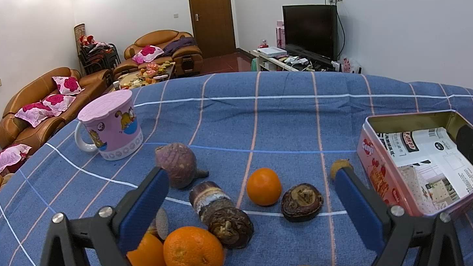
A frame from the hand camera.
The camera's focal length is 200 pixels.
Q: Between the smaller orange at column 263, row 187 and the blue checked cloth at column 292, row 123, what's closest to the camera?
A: the smaller orange
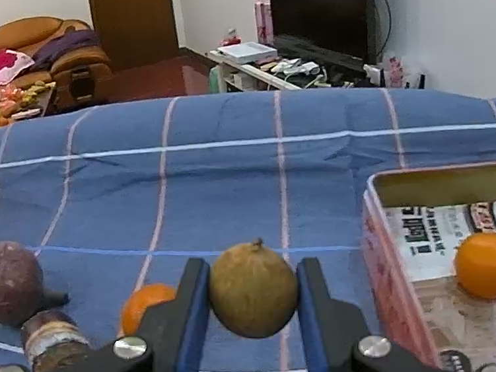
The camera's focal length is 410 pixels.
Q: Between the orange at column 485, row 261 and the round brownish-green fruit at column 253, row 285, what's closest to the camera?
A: the round brownish-green fruit
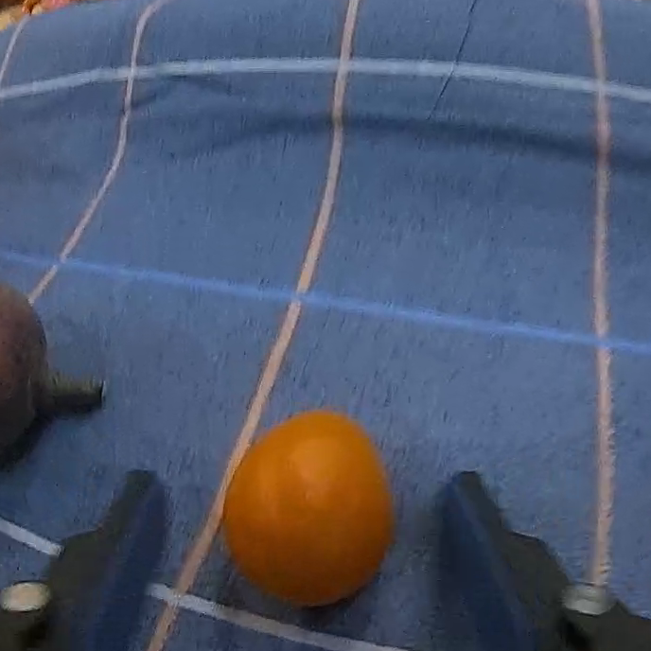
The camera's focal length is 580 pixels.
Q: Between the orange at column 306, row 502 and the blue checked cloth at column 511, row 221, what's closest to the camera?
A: the orange
